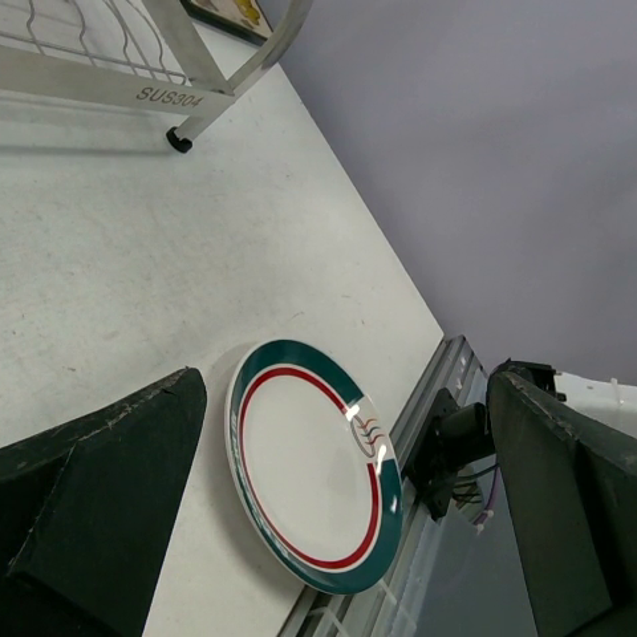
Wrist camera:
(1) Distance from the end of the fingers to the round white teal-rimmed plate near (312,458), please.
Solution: 0.28 m
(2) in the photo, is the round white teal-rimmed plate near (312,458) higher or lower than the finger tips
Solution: lower
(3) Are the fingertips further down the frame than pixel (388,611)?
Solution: no
